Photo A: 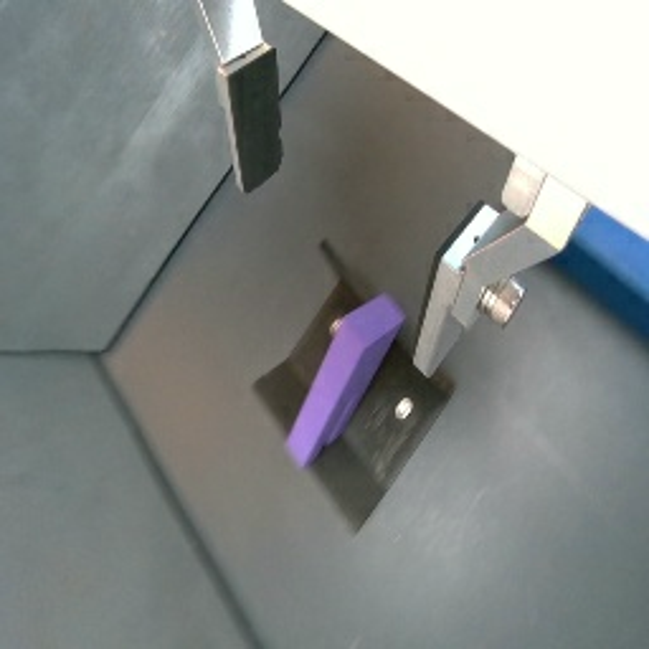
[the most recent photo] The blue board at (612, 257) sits 25.4 cm from the camera.
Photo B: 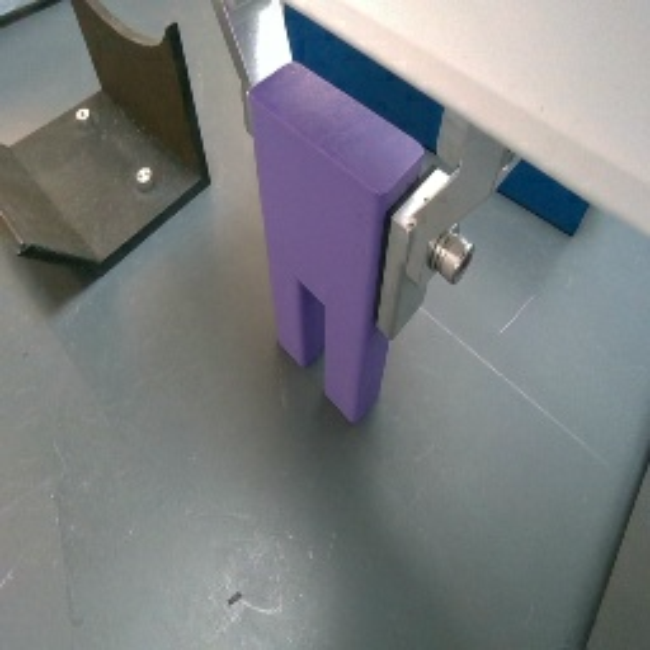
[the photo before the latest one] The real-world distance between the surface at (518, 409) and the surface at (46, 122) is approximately 44.0 cm.
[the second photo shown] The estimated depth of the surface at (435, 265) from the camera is 11.2 cm.
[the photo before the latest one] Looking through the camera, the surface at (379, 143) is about 36.6 cm away.
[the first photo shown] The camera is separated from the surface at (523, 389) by 30.3 cm.
